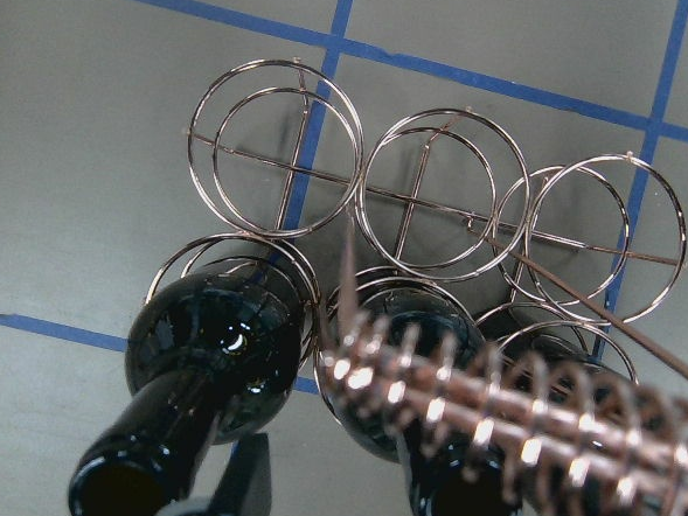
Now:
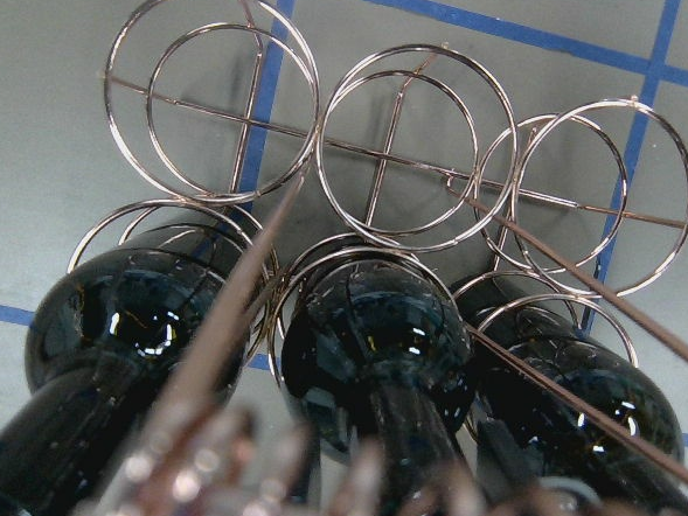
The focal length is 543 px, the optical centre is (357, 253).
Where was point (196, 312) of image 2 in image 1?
[263, 324]
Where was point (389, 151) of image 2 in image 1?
[417, 195]
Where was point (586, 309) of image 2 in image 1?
[596, 339]
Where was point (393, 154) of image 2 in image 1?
[420, 198]
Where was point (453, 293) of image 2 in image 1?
[475, 320]
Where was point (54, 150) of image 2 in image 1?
[125, 191]
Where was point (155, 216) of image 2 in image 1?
[211, 252]
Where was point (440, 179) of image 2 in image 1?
[462, 220]
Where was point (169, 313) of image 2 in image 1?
[242, 324]
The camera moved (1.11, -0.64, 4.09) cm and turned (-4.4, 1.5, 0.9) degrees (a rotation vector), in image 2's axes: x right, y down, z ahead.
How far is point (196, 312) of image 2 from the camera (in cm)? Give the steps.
In image 1: (263, 324)
Lens distortion: small
Corrected for the turn = (263, 324) rotated by (4.4, -1.5, -0.9) degrees = (250, 284)
Shift in x = 250 - 196 = 54 px
Pixels from centre = 250 - 357 = -107 px
Depth = (focal length * move right - pixels from centre * move ahead) / shift = (543 * 1.11 - (-107) * 4.09) / 54 = (602.73 - (-437.63)) / 54 = 1040.36 / 54 = 19.3 cm
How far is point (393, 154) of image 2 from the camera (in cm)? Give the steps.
In image 1: (420, 198)
Lens distortion: small
Corrected for the turn = (420, 198) rotated by (4.4, -1.5, -0.9) degrees = (405, 155)
Shift in x = 405 - 393 = 12 px
Pixels from centre = 405 - 357 = 48 px
Depth = (focal length * move right - pixels from centre * move ahead) / shift = (543 * 1.11 - 48 * 4.09) / 12 = (602.73 - 196.32) / 12 = 406.41 / 12 = 33.9 cm
